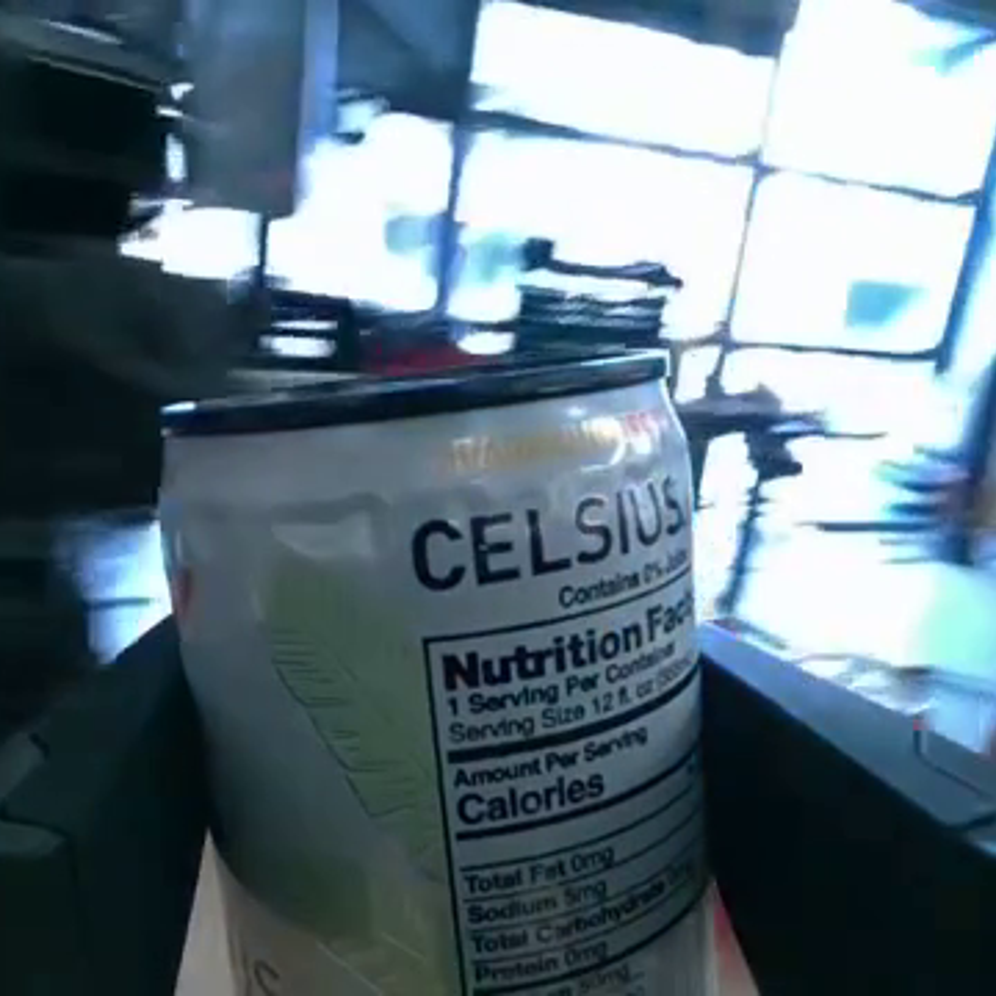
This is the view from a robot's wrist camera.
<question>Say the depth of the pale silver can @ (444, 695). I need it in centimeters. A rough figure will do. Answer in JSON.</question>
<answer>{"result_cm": 7}</answer>
